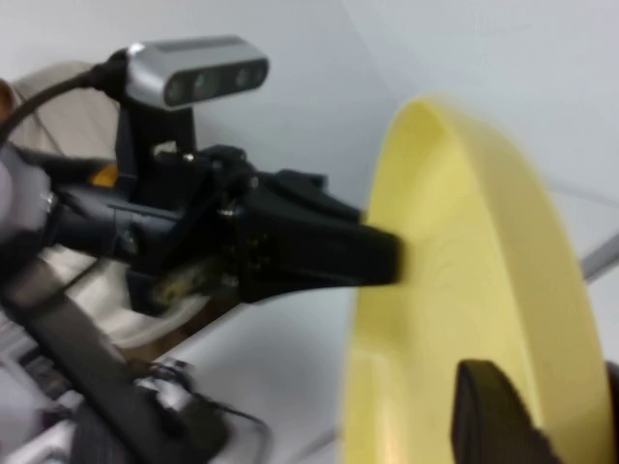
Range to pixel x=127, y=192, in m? Somewhere near 0.287 m.
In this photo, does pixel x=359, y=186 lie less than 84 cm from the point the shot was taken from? no
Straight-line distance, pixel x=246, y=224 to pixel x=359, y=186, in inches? About 33.7 in, straight-line.
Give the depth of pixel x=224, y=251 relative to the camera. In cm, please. About 29.7 cm.
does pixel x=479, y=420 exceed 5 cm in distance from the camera yes
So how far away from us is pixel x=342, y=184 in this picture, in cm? Depth: 111.0 cm.
